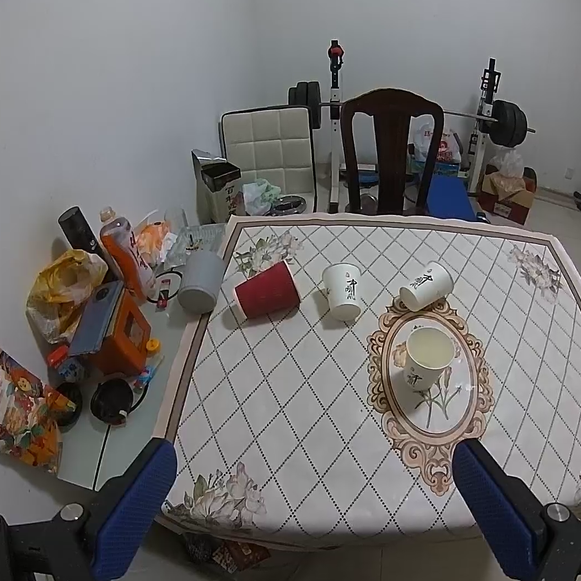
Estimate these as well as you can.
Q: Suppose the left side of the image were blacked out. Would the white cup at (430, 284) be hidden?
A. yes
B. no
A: B
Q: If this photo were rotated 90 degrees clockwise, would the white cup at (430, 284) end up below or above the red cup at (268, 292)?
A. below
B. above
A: A
